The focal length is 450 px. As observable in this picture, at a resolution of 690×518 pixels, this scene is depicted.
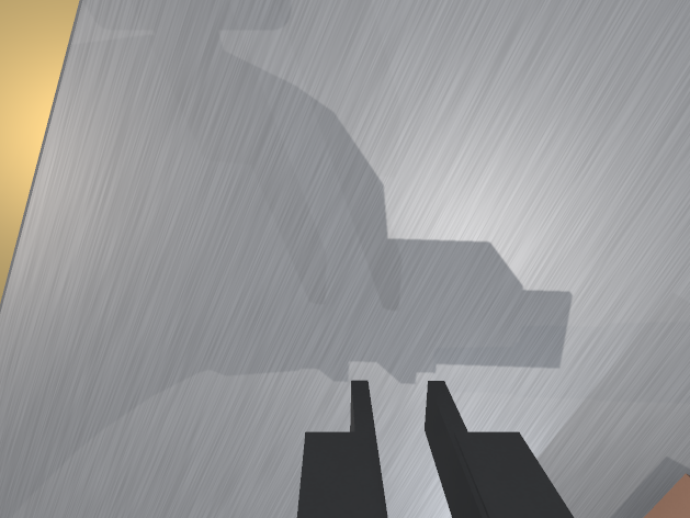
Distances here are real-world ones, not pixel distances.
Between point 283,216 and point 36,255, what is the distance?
0.075m

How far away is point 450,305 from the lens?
0.440 feet

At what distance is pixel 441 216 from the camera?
0.416ft

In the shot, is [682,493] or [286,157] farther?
[682,493]

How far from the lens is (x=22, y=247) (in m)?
0.132

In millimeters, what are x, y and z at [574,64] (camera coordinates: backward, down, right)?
(-115, -50, 59)

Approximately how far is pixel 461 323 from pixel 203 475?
0.334 feet

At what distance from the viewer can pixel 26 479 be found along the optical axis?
0.507 feet

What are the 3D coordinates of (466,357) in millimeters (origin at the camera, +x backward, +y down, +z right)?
(-139, 31, 38)

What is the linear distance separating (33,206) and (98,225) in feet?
0.061

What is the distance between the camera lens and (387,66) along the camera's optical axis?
11.6 centimetres

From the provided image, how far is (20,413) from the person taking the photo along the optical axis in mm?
147

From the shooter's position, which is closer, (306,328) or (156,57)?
(156,57)

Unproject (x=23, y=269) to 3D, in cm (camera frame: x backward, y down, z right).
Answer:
(-13.3, 0.3, -9.6)

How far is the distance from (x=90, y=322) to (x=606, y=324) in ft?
0.517

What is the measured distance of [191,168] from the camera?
4.89 inches

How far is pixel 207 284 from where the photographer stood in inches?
5.26

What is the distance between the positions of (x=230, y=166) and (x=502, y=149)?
2.94 inches

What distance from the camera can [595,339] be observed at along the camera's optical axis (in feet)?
0.448
